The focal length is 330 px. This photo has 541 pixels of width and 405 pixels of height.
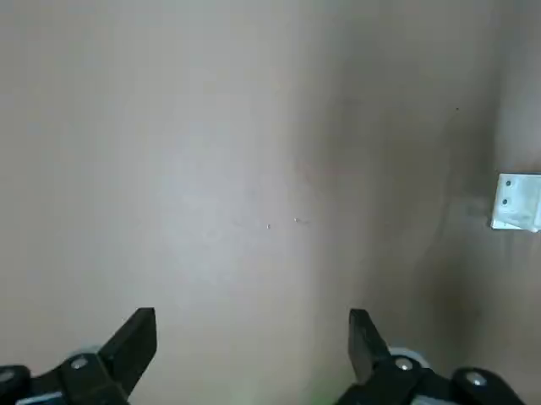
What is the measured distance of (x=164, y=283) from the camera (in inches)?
24.30

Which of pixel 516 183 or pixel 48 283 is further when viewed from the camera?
pixel 48 283

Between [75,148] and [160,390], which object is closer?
[75,148]

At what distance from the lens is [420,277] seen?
0.620 metres

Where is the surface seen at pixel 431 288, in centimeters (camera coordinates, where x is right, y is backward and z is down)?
(30.6, -62.5, 15.6)

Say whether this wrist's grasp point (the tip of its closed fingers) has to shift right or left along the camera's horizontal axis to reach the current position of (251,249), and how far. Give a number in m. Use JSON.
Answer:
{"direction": "left", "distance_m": 0.029}

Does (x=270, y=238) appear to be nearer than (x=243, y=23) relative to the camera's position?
No

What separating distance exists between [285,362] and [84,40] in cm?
68.2

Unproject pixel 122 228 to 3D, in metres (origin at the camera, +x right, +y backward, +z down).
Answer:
(-0.270, -0.592, 0.038)

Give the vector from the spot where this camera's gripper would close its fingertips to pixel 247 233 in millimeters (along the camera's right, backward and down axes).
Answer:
(-37, -441, -3)

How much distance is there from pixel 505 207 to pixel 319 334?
1.365 feet

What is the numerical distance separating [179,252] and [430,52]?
55.1 centimetres

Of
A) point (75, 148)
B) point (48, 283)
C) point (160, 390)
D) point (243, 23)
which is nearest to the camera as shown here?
point (243, 23)

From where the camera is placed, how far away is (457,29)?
52.5 cm

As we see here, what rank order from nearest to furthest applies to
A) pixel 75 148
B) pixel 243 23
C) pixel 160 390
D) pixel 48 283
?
pixel 243 23
pixel 75 148
pixel 48 283
pixel 160 390

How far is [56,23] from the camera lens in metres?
0.516

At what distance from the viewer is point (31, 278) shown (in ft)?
2.007

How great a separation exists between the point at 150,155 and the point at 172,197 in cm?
8.0

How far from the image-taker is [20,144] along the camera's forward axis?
55.7 cm

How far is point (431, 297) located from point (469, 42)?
455mm

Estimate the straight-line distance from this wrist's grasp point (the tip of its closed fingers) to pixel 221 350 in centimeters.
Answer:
55.6

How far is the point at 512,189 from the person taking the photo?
57.2cm

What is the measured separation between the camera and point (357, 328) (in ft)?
0.405

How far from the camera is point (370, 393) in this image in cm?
7.7

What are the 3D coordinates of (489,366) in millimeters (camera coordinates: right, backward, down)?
(444, -665, 327)

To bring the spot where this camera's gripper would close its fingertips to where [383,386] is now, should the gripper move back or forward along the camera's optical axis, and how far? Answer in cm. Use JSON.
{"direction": "back", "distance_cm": 7.1}

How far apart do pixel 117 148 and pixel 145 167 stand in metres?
0.058
